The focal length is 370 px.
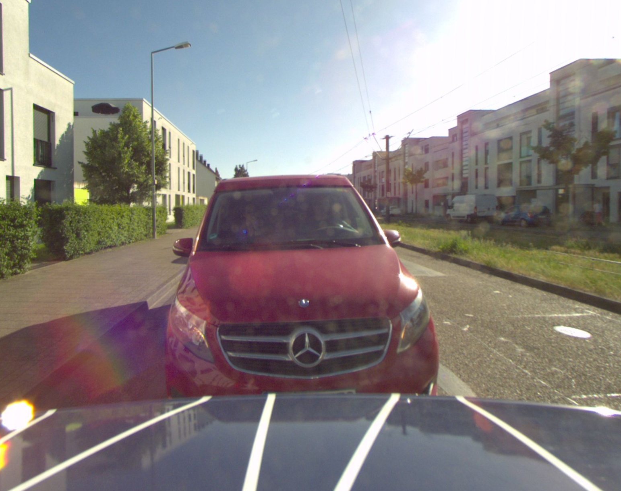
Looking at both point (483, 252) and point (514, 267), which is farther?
point (483, 252)

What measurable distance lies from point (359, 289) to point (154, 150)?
17598 millimetres

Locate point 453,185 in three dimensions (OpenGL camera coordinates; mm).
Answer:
(18935, 8274, -51533)

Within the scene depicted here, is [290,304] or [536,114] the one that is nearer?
[290,304]

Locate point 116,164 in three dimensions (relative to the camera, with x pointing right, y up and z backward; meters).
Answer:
(-8.56, 3.54, -14.94)

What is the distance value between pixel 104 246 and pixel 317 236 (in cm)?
978

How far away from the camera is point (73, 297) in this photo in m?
6.12

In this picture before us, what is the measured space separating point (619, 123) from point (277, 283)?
116 feet

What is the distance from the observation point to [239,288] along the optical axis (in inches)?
101

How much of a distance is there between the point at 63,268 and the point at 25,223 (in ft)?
6.65

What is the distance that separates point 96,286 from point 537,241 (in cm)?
1680

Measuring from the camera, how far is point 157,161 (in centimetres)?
1695

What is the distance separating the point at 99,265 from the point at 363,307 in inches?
358

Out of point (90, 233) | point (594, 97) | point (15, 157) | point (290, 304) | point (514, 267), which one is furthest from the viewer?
point (594, 97)

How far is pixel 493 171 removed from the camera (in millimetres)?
42902

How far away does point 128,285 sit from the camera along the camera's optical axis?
7272mm

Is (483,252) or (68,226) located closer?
(68,226)

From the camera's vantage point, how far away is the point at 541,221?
26.4m

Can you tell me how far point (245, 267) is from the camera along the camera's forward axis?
2.84m

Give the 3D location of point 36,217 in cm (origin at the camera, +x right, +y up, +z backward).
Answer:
(-588, 59, -719)

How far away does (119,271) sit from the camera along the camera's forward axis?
8.66m

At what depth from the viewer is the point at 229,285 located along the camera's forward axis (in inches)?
103

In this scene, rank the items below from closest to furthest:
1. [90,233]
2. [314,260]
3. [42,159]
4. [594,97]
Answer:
[314,260]
[90,233]
[42,159]
[594,97]
